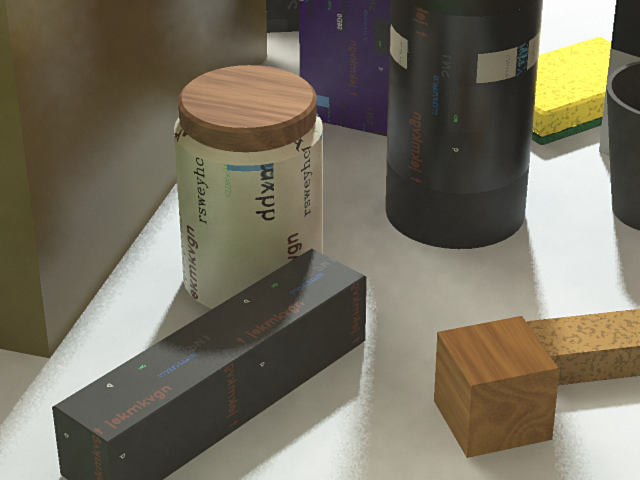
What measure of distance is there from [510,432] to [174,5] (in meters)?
0.348

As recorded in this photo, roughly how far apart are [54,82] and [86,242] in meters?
0.112

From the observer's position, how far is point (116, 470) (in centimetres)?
73.7

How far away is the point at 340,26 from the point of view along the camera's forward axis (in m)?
1.023

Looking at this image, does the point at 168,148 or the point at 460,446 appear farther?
the point at 168,148

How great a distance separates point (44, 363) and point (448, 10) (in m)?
0.295

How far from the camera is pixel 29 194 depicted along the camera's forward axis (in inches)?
31.19

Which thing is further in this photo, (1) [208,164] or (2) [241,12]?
(2) [241,12]

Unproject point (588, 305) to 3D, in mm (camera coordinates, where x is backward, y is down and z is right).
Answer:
(-891, 38, 155)

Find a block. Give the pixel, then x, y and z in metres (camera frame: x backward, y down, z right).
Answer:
(495, 386), at (-0.761, 0.072, 0.086)

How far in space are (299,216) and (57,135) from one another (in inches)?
5.45

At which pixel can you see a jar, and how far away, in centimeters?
(246, 177), 82.3 centimeters

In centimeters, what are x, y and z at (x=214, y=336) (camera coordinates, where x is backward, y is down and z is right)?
(-79.2, 4.9, -5.4)

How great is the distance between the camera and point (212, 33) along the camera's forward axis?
102.6cm

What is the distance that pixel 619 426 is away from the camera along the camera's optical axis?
0.803m

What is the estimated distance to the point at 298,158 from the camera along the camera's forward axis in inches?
32.66

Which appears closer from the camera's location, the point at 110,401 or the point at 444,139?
the point at 110,401

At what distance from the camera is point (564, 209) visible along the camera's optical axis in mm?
977

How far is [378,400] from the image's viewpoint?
0.820 metres
